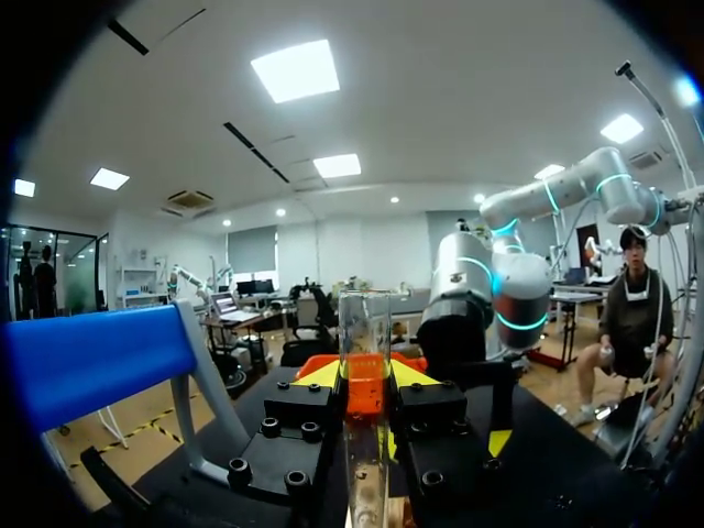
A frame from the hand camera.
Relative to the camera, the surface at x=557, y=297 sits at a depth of 1.64 meters.
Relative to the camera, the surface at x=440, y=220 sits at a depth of 5.27 meters.
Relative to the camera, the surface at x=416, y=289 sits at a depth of 5.04 meters.
